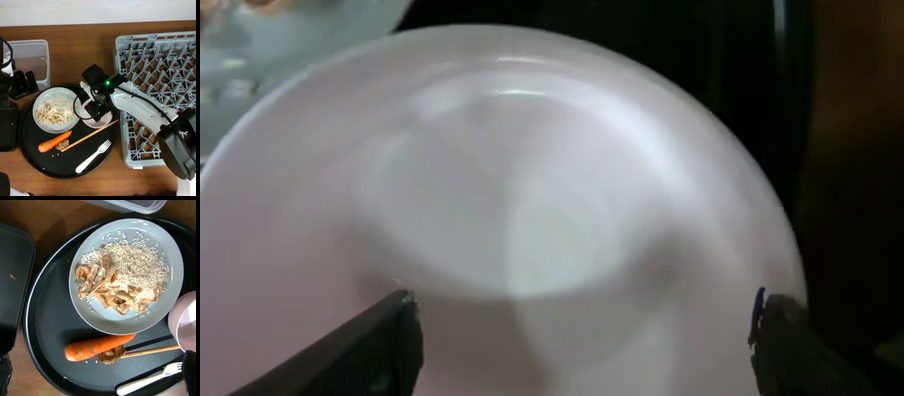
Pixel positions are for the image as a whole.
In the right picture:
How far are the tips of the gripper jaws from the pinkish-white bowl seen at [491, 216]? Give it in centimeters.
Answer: 4.8 centimeters.
